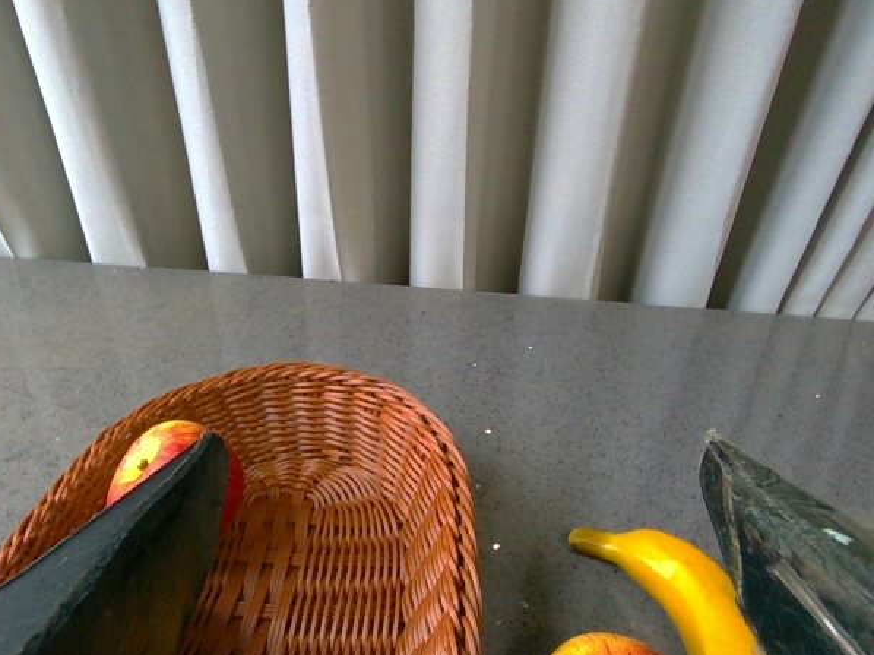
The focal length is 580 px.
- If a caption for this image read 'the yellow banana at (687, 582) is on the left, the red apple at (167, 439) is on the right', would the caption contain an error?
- yes
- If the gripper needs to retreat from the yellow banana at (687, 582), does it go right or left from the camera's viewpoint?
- left
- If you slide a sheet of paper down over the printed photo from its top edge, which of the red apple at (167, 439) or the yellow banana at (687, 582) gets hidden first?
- the red apple
